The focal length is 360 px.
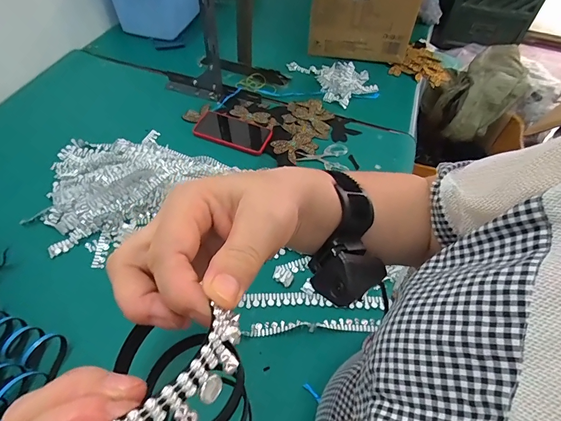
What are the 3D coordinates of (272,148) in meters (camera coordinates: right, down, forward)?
(-0.017, -0.131, 0.756)

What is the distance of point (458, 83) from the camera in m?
1.387

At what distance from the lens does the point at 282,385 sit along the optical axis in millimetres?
506

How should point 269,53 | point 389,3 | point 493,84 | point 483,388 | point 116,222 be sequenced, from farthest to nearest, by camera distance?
point 269,53
point 493,84
point 389,3
point 116,222
point 483,388

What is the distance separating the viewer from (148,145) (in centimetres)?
73.0

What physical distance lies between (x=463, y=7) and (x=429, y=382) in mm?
2390

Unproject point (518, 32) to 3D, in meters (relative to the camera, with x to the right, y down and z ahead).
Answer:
(1.430, -1.065, 2.131)

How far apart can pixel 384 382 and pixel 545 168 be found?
0.578 ft

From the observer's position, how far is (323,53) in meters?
1.009

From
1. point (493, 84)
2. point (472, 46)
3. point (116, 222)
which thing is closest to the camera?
point (116, 222)

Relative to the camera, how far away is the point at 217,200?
7.20 inches

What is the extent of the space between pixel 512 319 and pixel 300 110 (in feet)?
2.338

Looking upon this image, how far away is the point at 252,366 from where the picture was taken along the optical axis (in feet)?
1.672

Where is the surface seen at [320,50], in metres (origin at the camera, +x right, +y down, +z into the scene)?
(0.113, -0.451, 1.002)

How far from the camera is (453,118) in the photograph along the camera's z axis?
4.265 feet

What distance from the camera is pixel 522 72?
1.317 metres

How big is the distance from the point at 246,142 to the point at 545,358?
1.042 metres

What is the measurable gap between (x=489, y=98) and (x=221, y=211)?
4.577 feet

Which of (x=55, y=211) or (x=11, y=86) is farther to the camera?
(x=11, y=86)

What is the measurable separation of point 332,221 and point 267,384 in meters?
0.345

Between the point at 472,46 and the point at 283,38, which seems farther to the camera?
the point at 472,46

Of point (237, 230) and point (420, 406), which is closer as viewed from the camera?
point (237, 230)

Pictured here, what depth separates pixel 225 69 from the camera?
0.931 metres
